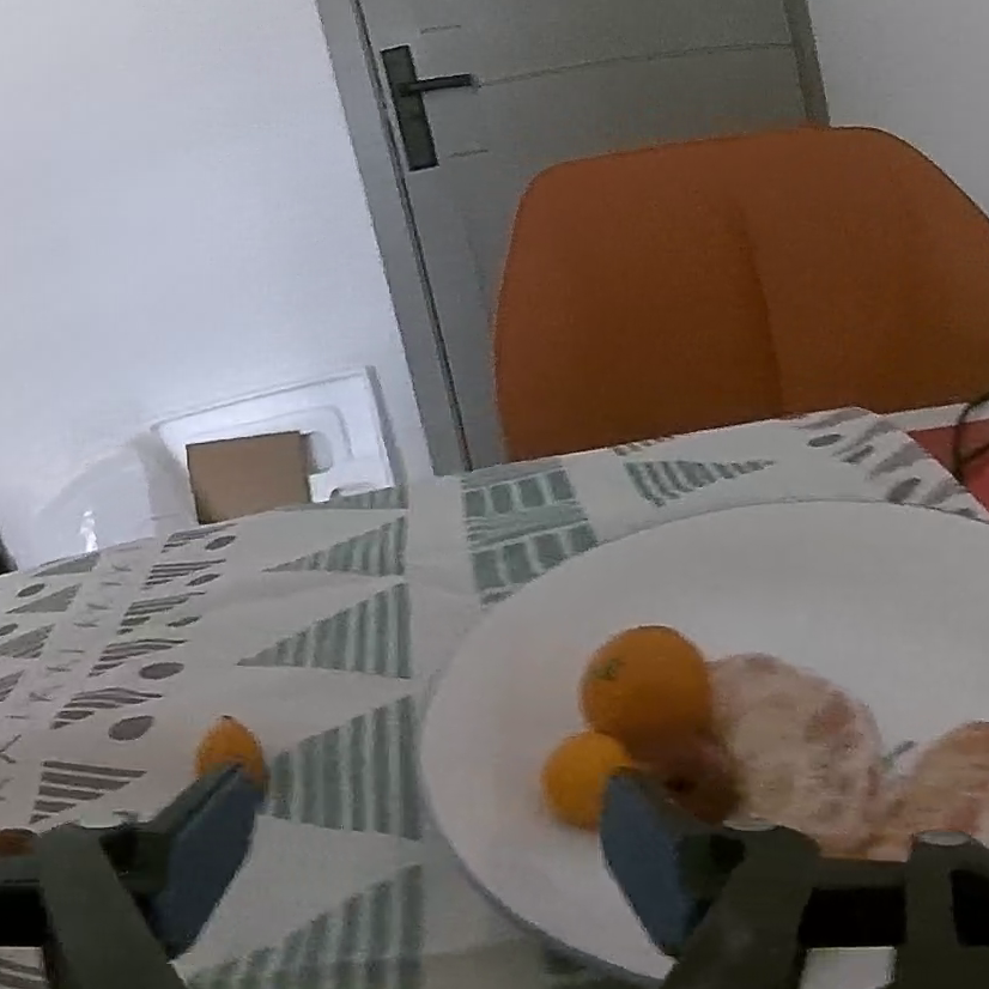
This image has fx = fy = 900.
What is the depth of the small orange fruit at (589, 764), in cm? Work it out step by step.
Actual size: about 2.5 cm
Edge pixels: (558, 814), (608, 736)
Apparent size = sqrt((608 - 558)^2 + (814 - 736)^2) = 93 px
Distance from the camera = focal length * actual size / apparent size = 900 * 2.5 / 93 = 24.2 cm
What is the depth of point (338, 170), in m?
1.537
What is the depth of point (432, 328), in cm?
164.9
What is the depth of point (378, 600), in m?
0.388
